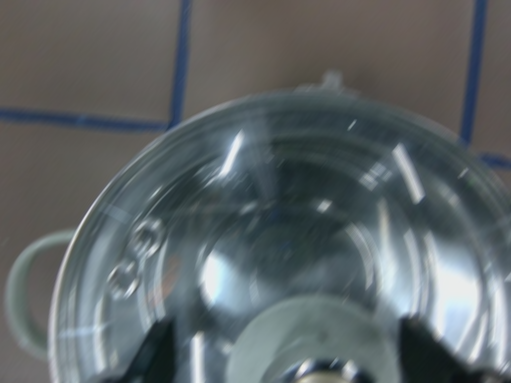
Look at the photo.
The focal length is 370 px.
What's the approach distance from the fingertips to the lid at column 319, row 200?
11.2 cm
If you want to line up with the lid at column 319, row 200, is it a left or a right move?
right
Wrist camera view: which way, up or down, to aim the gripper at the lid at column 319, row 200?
up
